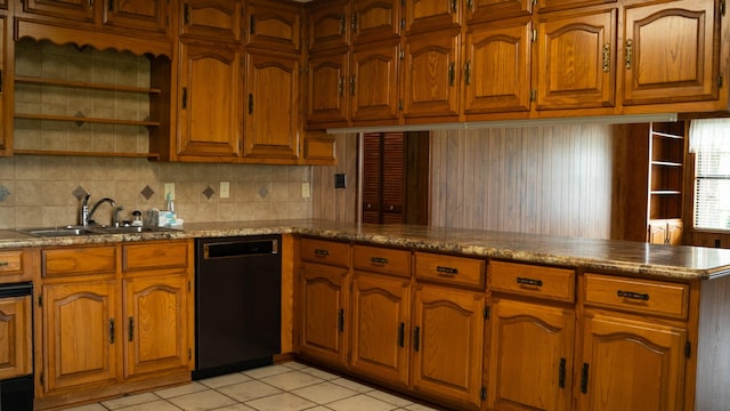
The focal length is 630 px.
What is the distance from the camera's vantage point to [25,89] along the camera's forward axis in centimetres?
359

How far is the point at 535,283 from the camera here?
285 cm

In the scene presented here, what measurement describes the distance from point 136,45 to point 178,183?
95cm

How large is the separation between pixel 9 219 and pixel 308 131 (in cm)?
196

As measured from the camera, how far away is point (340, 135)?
16.2ft

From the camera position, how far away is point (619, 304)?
2.58 m

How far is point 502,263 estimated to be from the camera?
2.97 metres

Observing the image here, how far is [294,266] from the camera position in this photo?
4098 millimetres

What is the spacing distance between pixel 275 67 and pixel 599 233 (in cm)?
402

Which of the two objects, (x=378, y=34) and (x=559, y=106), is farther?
(x=378, y=34)

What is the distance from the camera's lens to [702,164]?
25.0 ft

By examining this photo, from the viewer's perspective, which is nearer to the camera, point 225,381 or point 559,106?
point 559,106

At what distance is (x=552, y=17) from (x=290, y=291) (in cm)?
227

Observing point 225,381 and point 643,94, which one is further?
point 225,381

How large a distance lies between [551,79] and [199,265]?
7.16 feet

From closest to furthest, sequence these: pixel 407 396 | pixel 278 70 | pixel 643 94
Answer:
pixel 643 94 → pixel 407 396 → pixel 278 70

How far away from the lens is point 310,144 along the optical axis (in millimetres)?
4535

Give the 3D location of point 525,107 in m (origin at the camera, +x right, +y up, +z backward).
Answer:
(0.83, 0.50, -3.26)

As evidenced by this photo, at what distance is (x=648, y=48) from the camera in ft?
9.37

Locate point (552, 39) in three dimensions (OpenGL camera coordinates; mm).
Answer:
(936, 828, -3156)

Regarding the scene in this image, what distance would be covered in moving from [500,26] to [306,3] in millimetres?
1620

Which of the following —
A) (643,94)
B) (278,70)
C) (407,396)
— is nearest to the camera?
(643,94)

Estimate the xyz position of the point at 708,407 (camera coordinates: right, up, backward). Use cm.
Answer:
(139, -82, -256)
